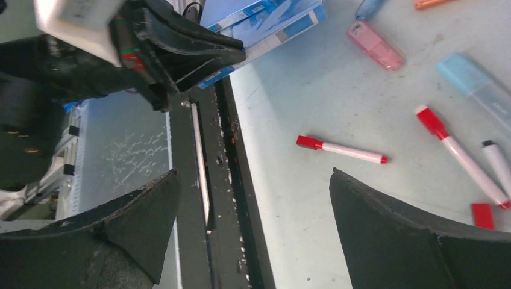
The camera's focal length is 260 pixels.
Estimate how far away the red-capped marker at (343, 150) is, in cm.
29.1
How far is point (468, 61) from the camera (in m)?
0.241
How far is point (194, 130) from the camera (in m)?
0.458
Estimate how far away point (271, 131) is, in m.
0.367
